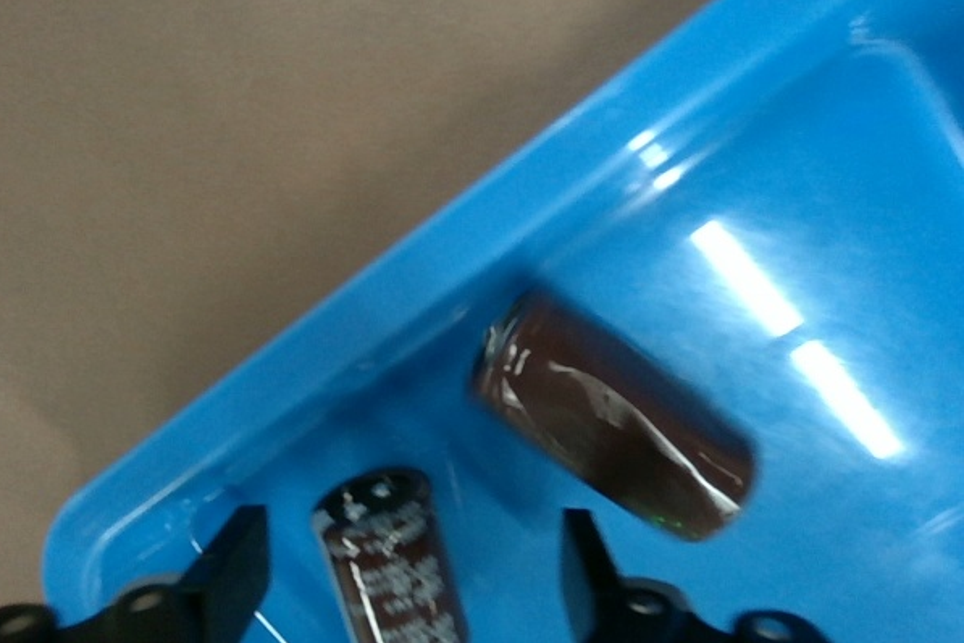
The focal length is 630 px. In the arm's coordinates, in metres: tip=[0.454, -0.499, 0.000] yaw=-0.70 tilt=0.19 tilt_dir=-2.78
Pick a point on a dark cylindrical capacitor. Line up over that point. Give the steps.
Dark cylindrical capacitor: pixel (377, 527)
Where the gripper would land: (413, 552)
Gap right in the picture ≈ -0.006 m
Gap up in the picture ≈ 0.018 m
Picture right, in the arm's axes = (cos(yaw), sin(yaw)) = (cos(-0.70), sin(-0.70)) = (0.765, -0.644)
Picture up, in the arm's axes = (-sin(yaw), cos(yaw)) = (0.644, 0.765)
Move = gap right · picture right + gap up · picture up = -0.006 · (0.765, -0.644) + 0.018 · (0.644, 0.765) = (0.007, 0.018) m
New position = tip + move = (0.454, -0.499) + (0.007, 0.018) = (0.461, -0.481) m
Length of the move = √(0.007² + 0.018²) = 0.019 m
Lined up before the move (within 0.02 m)? 0.019 < 0.02, so yes
